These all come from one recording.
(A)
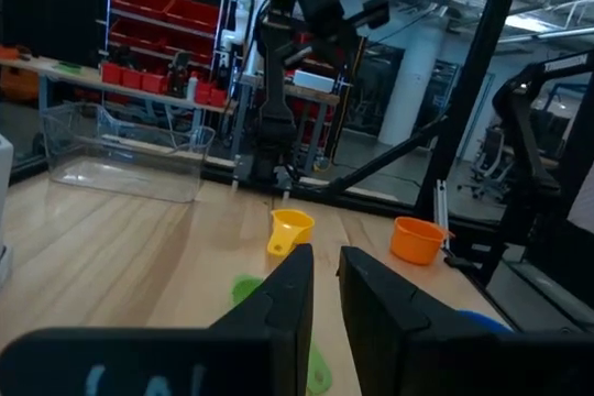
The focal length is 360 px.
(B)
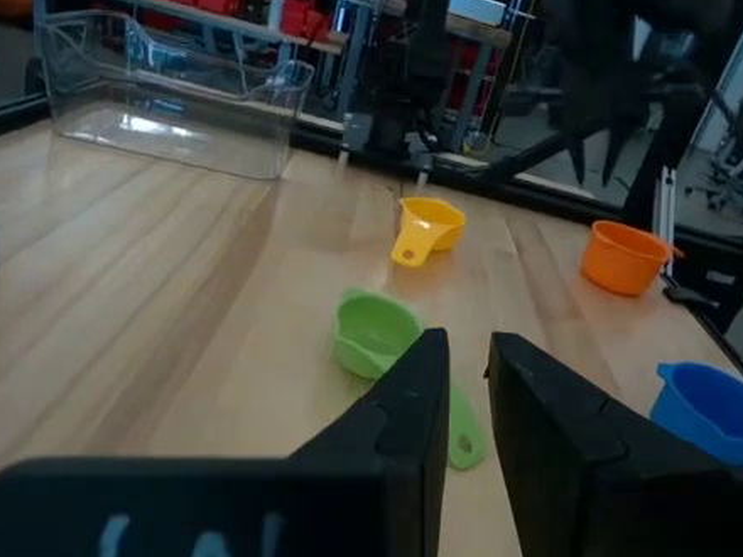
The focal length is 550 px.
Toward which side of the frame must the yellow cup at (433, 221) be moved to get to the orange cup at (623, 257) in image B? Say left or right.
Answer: right
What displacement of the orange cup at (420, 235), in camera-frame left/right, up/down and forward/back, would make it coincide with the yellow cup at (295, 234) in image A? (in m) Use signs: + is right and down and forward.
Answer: [-0.208, -0.008, -0.069]
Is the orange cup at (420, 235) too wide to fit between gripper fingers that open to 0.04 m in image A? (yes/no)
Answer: Yes
